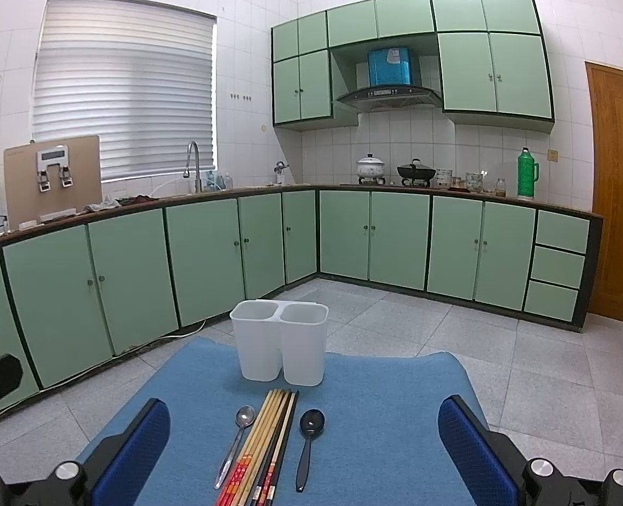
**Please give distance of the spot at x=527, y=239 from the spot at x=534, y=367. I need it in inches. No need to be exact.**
~33 inches

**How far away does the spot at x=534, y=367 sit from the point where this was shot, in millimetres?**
Depth: 1345 millimetres.

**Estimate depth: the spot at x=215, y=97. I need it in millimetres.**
It's 2394 millimetres away.

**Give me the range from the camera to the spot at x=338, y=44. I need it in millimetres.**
The spot at x=338, y=44 sits about 2385 millimetres away.

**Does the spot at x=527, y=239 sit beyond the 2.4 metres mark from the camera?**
No.

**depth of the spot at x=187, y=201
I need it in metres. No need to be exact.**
1.72 metres from the camera.

